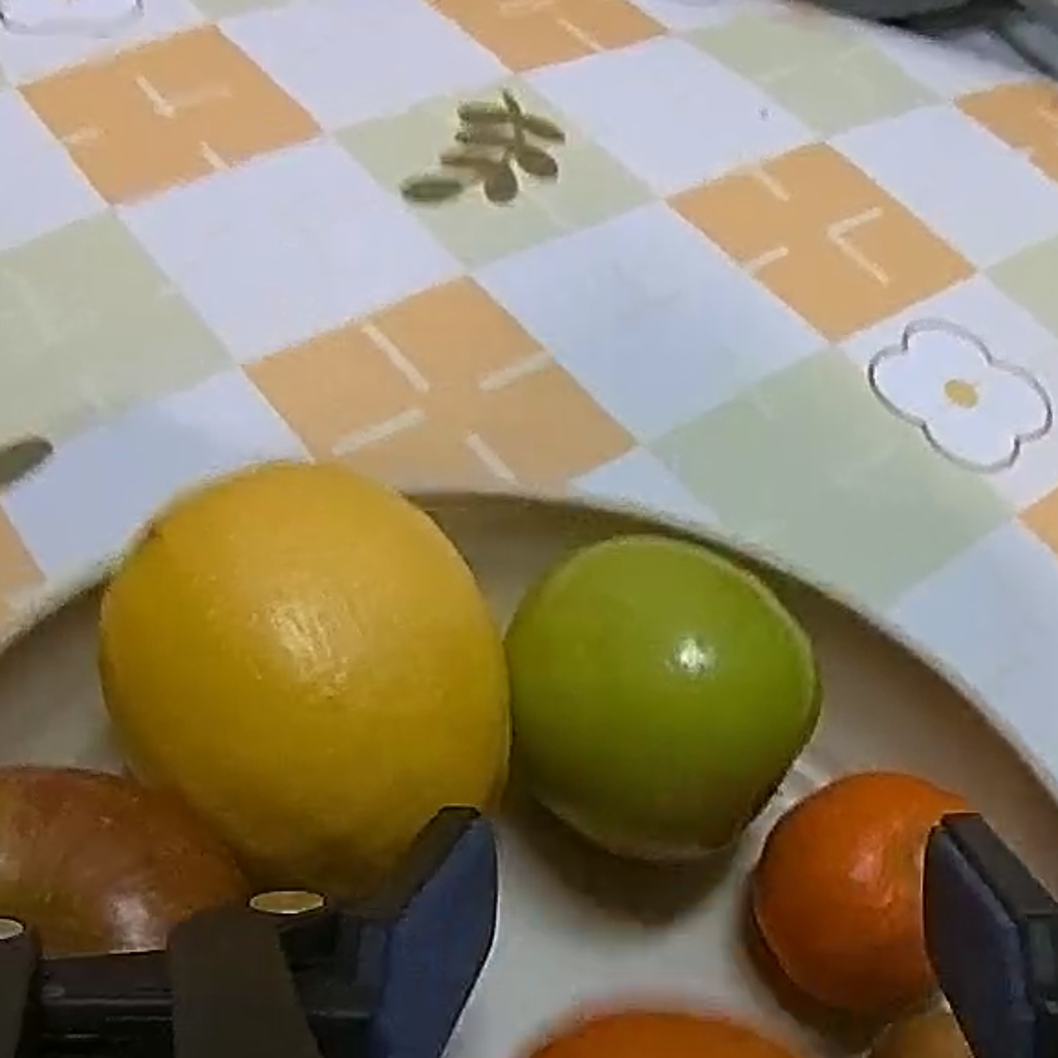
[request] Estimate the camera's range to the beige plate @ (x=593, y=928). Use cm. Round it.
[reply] 20 cm
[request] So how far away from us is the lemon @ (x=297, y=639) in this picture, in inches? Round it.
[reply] 6 in
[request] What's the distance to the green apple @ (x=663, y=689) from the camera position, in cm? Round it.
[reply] 19 cm
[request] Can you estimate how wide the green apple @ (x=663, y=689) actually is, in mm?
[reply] 44 mm
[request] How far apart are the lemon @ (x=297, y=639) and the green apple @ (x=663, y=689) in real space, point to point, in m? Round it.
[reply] 0.05 m
